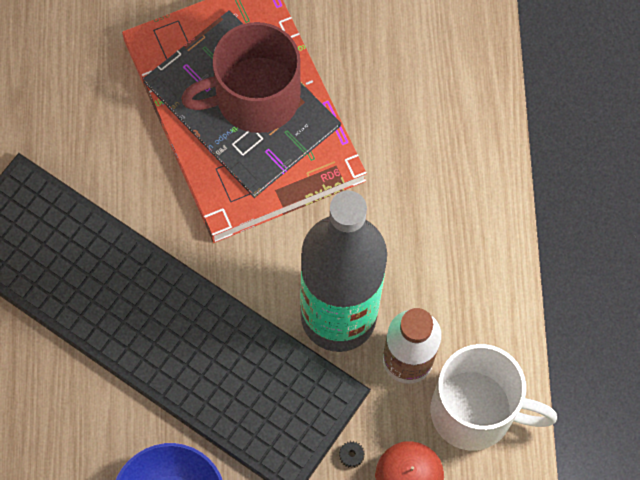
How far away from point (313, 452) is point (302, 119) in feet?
1.114

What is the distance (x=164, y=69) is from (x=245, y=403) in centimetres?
35.9

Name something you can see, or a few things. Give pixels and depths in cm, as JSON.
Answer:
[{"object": "bottle", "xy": [411, 345], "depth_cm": 140.9}, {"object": "gear", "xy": [355, 450], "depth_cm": 146.8}]

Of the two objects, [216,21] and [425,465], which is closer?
[425,465]

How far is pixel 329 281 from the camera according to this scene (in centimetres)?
132.8

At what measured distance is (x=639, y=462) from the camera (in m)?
2.243

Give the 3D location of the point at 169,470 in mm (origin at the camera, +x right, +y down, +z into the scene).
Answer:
(-144, 220, 1464)

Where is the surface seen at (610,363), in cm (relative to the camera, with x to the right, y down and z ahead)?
(43.4, 18.4, 229.2)

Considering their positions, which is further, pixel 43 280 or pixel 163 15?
pixel 163 15

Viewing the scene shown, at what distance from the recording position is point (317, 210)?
1.563 m

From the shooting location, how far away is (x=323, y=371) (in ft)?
4.894

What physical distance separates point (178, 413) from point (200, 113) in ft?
1.011

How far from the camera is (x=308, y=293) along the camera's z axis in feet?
4.549

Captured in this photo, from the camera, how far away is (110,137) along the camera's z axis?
158.6cm

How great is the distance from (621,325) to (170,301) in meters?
1.005

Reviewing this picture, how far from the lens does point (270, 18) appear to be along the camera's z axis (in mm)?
1611

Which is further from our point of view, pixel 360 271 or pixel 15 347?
pixel 15 347

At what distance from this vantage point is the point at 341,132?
1.568 meters
